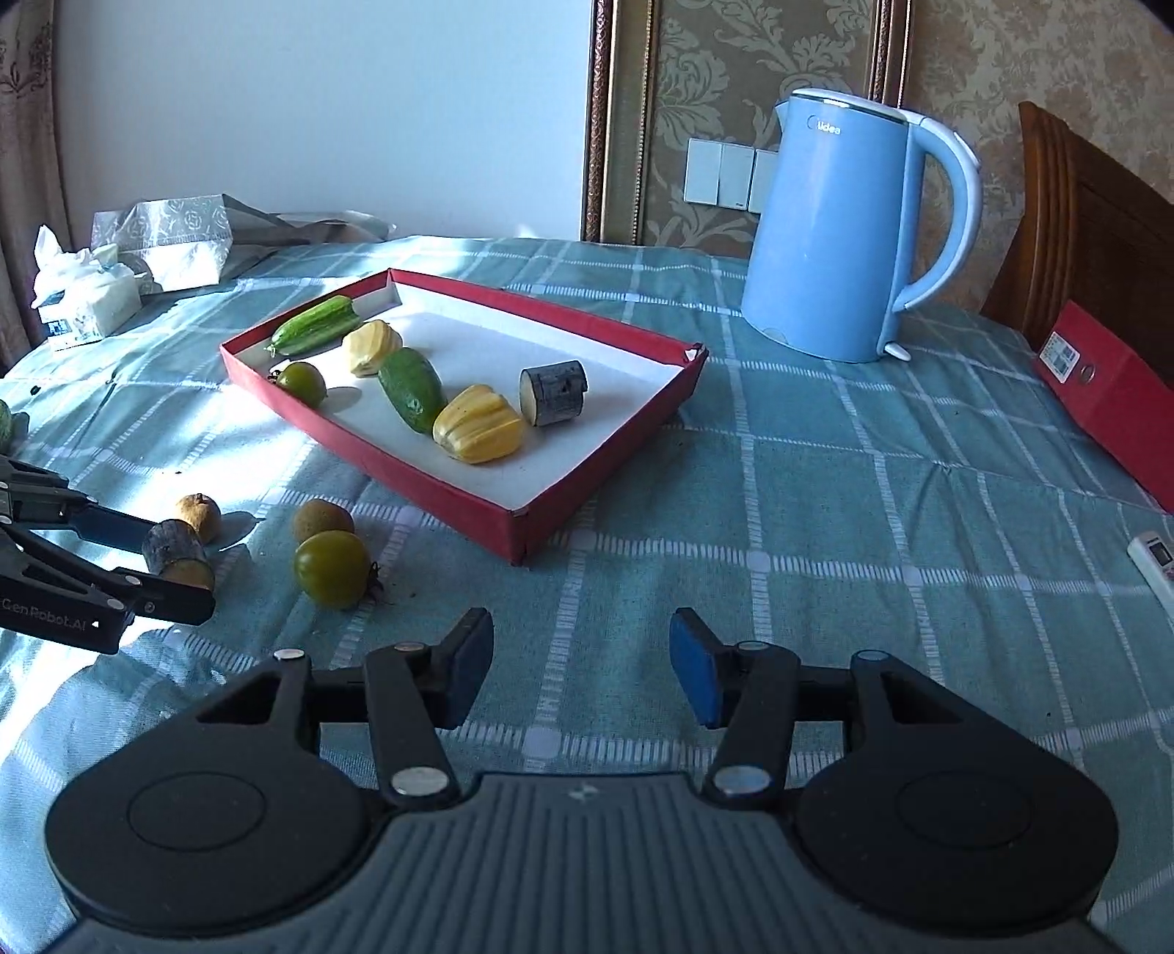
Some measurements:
From the camera's view, does the dark green cucumber seen at [409, 382] sit to the right or to the left of the red tray seen at [633, 356]? Answer: left
Is the 0.075 meters opening of the gripper wide enough for the dark green cucumber seen at [409, 382]? Reply YES or NO. Answer: YES
